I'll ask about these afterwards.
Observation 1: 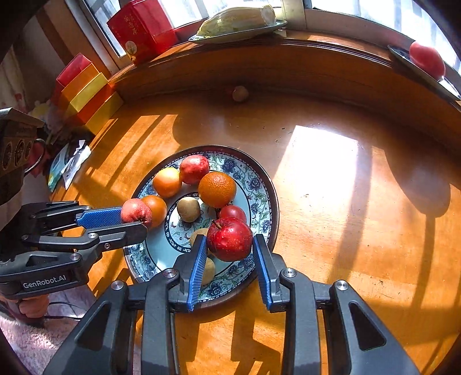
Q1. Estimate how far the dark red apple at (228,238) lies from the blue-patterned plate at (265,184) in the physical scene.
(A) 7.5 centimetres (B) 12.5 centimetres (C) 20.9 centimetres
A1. A

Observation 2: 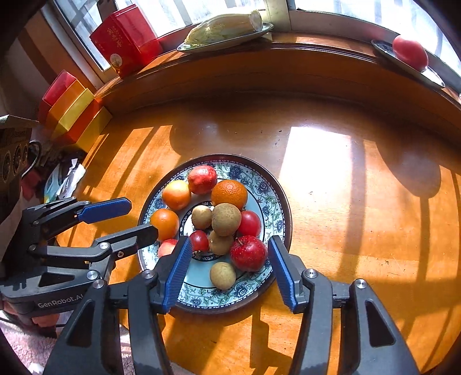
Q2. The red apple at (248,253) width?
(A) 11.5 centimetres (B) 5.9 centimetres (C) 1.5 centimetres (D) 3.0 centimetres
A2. D

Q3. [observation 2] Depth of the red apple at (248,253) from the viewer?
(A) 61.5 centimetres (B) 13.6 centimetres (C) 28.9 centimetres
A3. B

